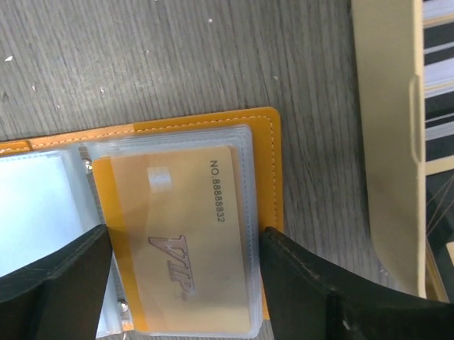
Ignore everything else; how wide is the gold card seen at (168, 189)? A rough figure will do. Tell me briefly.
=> Edge to edge, the gold card seen at (168, 189) spans 5 centimeters.
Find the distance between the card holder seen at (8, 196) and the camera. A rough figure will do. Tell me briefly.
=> The card holder seen at (8, 196) lies at roughly 14 centimeters from the camera.
